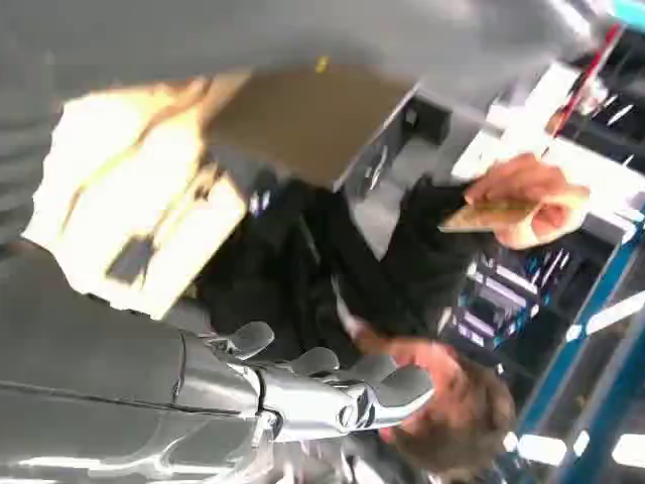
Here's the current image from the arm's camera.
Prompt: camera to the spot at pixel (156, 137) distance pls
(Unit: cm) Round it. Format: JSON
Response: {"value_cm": 53}

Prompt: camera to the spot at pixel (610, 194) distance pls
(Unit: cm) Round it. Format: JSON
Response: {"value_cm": 515}

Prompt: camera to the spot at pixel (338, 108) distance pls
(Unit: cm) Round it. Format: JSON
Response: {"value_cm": 47}

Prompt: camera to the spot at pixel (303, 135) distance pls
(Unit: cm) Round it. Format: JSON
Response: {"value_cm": 47}

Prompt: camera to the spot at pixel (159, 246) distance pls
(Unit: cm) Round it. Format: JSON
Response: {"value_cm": 63}

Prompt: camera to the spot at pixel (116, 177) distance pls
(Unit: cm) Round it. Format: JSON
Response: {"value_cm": 51}

